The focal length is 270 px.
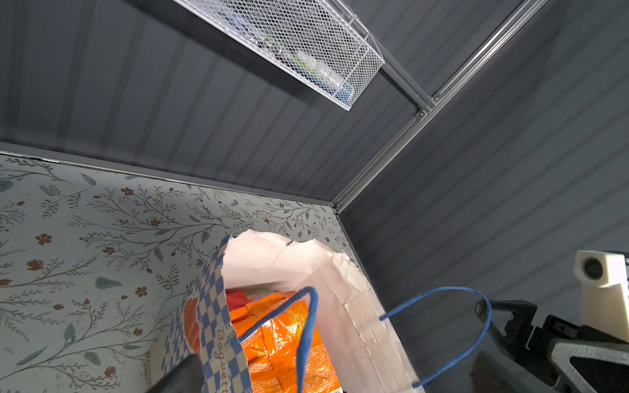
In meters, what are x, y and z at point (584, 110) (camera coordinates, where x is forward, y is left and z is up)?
(0.574, -0.612, 0.183)

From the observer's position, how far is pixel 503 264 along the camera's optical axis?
644 millimetres

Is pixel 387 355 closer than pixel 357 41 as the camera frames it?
Yes

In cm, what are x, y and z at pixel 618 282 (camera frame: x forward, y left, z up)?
(22.3, -28.3, -7.5)

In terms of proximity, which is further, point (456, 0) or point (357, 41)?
point (456, 0)

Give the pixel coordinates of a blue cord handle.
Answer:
(306, 340)

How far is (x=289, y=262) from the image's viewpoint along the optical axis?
1.102 ft

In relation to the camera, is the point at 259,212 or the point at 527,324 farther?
the point at 259,212

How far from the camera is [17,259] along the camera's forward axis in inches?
15.22

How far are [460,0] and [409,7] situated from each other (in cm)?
14.0

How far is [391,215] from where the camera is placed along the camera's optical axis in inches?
35.46

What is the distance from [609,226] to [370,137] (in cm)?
60.4

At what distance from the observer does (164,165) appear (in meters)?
0.643

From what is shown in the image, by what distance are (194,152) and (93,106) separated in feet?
0.601

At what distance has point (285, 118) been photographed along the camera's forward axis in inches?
26.51

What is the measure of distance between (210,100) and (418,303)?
75.0 centimetres

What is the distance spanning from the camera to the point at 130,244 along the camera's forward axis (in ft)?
1.587

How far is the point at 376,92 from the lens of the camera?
72.4cm
